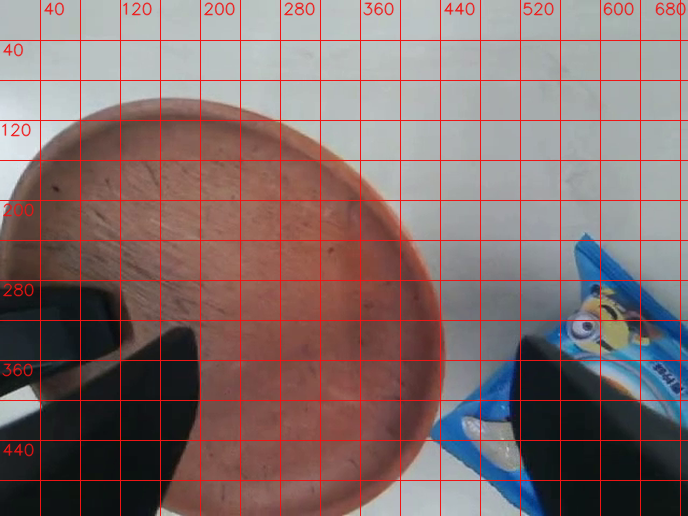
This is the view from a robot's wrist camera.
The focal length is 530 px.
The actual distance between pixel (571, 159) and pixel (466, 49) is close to 4 inches.
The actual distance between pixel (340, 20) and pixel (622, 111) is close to 8 inches.
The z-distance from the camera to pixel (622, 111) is 10 inches.
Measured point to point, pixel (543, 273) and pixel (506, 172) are 2 inches apart.
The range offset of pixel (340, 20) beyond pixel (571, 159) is 4 inches.
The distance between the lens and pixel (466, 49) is 12 inches.
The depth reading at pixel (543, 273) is 11 inches.
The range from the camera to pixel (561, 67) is 11 inches.
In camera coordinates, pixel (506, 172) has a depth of 12 inches.
